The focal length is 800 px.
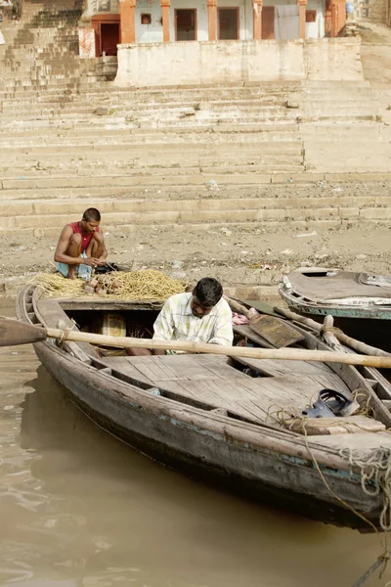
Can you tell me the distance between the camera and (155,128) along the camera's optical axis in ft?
58.9

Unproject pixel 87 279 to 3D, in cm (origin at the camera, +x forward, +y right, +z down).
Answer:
(834, -112, -15)

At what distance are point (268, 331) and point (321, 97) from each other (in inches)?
559

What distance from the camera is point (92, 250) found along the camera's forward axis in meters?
8.91

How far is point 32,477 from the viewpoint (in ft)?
17.2

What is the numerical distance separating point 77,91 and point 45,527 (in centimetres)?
1759

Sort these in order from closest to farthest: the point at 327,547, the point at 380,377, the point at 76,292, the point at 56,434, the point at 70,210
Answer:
the point at 327,547
the point at 380,377
the point at 56,434
the point at 76,292
the point at 70,210

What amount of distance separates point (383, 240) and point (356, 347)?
22.0 ft

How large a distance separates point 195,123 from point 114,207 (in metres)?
5.40

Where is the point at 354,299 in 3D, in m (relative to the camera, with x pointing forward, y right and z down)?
(7.70, 1.52, 0.06)

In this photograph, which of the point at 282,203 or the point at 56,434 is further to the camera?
the point at 282,203

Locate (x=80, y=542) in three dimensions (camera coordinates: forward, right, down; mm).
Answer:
(4496, -644, 1394)

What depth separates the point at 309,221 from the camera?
43.1 feet

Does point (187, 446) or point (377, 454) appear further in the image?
point (187, 446)

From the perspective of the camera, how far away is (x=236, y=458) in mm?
4223

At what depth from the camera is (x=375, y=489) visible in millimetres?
3613

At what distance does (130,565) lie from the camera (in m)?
4.25

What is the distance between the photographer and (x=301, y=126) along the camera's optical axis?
17.9m

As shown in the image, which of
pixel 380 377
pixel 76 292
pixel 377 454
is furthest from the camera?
pixel 76 292

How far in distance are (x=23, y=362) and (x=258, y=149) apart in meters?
10.1

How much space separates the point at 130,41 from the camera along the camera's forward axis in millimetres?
23438

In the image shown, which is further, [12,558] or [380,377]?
[380,377]

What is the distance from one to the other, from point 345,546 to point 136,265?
701cm
